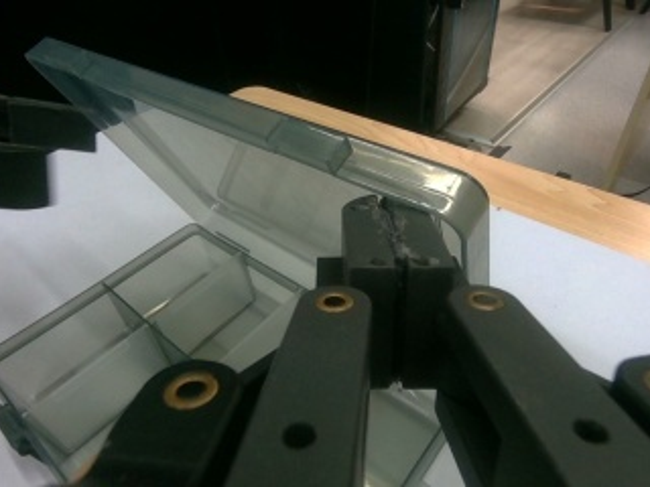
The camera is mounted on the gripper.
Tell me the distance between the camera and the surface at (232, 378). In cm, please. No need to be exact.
Estimated at 6cm.

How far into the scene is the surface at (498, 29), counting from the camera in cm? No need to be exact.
Around 278cm.

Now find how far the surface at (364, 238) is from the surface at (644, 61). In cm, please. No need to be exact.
About 291cm apart.

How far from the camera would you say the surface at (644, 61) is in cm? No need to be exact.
It's about 225cm away.

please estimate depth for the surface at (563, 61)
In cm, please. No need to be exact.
Its depth is about 232cm.

